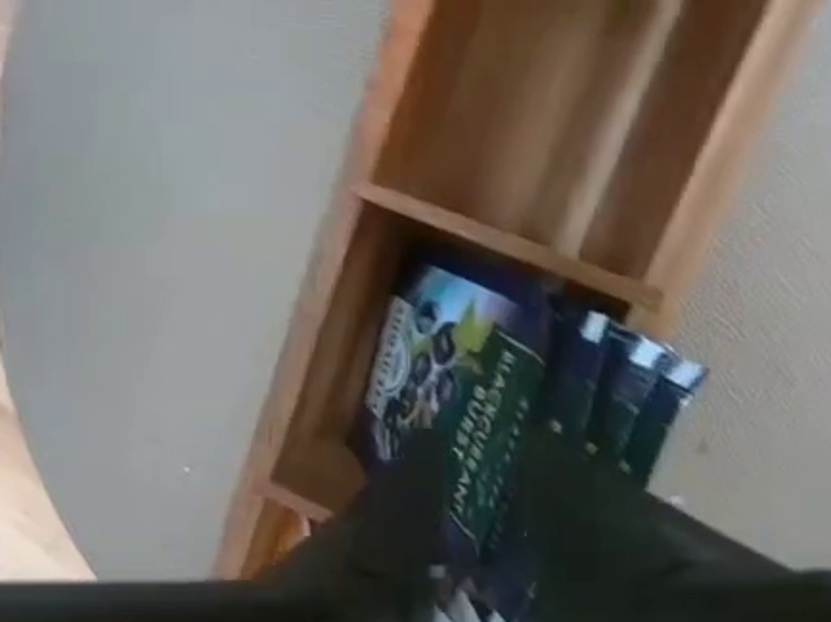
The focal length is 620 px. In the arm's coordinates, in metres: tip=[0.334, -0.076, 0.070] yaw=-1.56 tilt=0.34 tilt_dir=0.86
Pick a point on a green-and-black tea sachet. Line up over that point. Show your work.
Green-and-black tea sachet: pixel (454, 414)
Spot straight below the gripper: (506, 423)
Offset right in the picture ≈ -0.013 m
Offset up in the picture ≈ -0.001 m
Picture right, in the arm's axes = (cos(yaw), sin(yaw)) = (cos(-1.56), sin(-1.56)) = (0.011, -1.000)
Picture up, in the arm's axes = (-sin(yaw), cos(yaw)) = (1.000, 0.011)
Move = offset right × picture right + offset up × picture up = -0.013 × (0.011, -1.000) + (-0.001) × (1.000, 0.011) = (-0.001, 0.013) m
New position = tip + move = (0.334, -0.076) + (-0.001, 0.013) = (0.333, -0.063) m
Distance to move = √((-0.001)² + 0.013²) = 0.013 m
Lined up before moving (within 0.02 m)? 0.013 < 0.02, so yes
